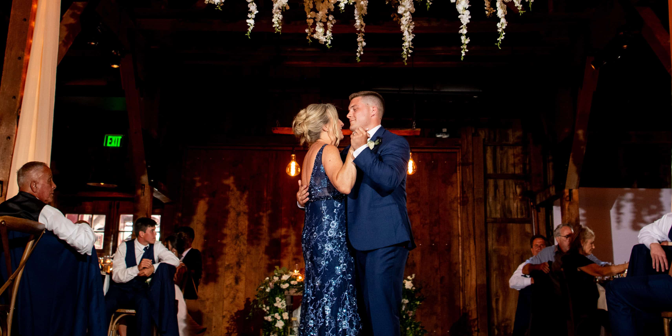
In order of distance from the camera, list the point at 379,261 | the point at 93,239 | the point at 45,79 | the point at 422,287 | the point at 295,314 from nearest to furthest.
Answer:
the point at 379,261, the point at 93,239, the point at 45,79, the point at 295,314, the point at 422,287

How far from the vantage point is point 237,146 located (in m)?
10.1

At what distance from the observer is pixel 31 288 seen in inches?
139

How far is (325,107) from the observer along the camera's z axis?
10.7ft

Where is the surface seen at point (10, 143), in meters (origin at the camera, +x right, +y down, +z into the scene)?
(-2.34, -0.18, 4.83)

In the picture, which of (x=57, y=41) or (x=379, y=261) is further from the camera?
(x=57, y=41)

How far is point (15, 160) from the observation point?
4.73m

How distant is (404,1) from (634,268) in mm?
2106

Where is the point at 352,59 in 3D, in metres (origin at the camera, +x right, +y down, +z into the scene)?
(0.23, -1.48, 9.03)

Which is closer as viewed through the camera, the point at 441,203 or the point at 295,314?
the point at 295,314

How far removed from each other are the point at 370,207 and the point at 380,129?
0.39m

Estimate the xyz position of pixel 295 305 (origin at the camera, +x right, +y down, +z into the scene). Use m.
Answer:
(-0.45, 1.54, 7.57)

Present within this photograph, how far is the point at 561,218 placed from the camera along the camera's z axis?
883cm

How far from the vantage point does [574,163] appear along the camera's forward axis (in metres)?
8.67

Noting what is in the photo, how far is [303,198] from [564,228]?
412 cm

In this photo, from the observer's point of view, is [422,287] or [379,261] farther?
[422,287]

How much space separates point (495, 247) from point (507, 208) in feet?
2.06

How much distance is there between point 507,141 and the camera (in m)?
10.2

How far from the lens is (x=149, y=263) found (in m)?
6.21

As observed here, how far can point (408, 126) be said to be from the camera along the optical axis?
10024 mm

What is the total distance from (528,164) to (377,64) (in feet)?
9.90

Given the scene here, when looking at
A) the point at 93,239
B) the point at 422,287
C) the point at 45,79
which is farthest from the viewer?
the point at 422,287

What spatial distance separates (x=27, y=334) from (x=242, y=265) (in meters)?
6.27
